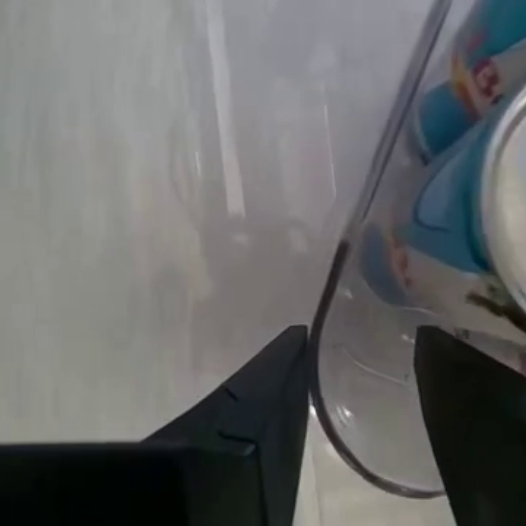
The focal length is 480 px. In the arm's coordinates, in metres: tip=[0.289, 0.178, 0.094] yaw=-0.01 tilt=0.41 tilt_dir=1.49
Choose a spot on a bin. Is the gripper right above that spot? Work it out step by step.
Bin: pixel (352, 316)
Where the gripper would land: (341, 318)
Gap right in the picture ~ 0.005 m
Gap up in the picture ~ 0.000 m
Picture right, in the arm's axes = (cos(yaw), sin(yaw)) = (cos(-0.01), sin(-0.01)) = (1.000, -0.010)
Picture up, in the arm's axes = (-sin(yaw), cos(yaw)) = (0.010, 1.000)
Move = gap right * picture right + gap up * picture up = 0.005 * (1.000, -0.010) + 0.000 * (0.010, 1.000) = (0.005, 0.000) m
New position = tip + move = (0.289, 0.178) + (0.005, 0.000) = (0.294, 0.178) m
Length of the move = sqrt(0.005**2 + 0.000**2) = 0.005 m
Lined up (within 0.02 m)? 0.005 < 0.02, so yes
